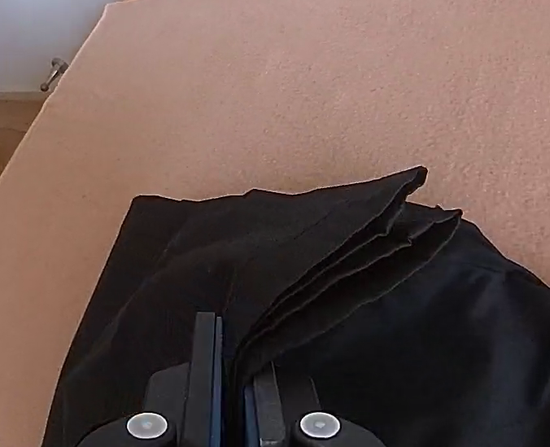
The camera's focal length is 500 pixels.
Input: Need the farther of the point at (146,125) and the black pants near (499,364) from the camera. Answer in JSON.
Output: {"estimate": "point at (146,125)"}
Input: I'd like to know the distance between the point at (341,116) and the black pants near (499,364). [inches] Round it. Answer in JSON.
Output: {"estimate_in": 7}
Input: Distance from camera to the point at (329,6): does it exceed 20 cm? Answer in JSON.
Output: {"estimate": true}
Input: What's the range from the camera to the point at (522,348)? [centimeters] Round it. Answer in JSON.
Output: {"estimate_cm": 19}
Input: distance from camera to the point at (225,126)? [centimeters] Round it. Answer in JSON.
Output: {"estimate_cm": 36}
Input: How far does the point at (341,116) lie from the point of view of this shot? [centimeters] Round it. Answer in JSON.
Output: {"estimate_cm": 31}
